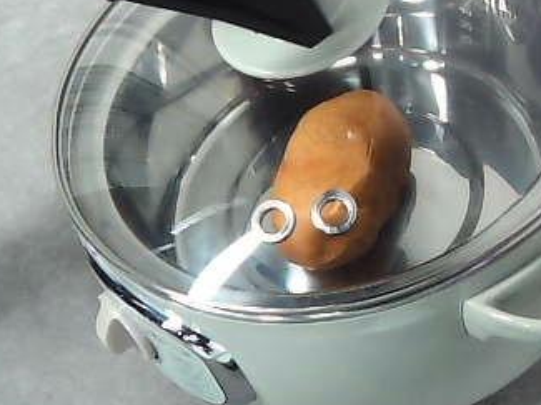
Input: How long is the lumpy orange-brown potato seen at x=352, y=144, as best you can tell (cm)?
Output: 8.9
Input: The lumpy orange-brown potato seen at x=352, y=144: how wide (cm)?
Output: 6.2
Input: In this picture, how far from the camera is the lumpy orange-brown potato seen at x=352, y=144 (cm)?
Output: 33.9
